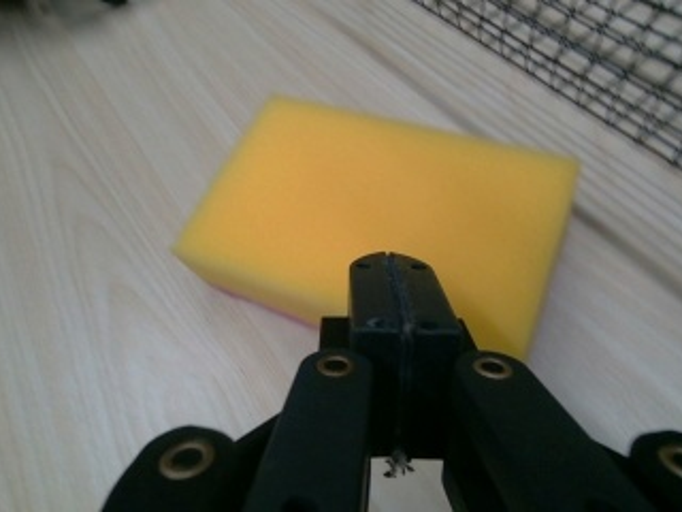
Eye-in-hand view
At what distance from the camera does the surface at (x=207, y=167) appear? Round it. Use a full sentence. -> The estimated depth of the surface at (x=207, y=167) from the camera is 20 centimeters.
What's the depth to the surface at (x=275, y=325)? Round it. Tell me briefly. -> The depth at the surface at (x=275, y=325) is 16 centimeters.
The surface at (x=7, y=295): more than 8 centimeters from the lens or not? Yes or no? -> Yes
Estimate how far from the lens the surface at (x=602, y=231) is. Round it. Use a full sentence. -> Along the camera's viewing axis, the surface at (x=602, y=231) is 15 centimeters out.
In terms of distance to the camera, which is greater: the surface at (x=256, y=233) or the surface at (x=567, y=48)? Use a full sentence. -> Of the surface at (x=256, y=233) and the surface at (x=567, y=48), the one farther from the camera is the surface at (x=567, y=48).
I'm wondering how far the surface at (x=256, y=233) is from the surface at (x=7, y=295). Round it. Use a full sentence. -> distance from the surface at (x=7, y=295) to the surface at (x=256, y=233) is roughly 12 centimeters
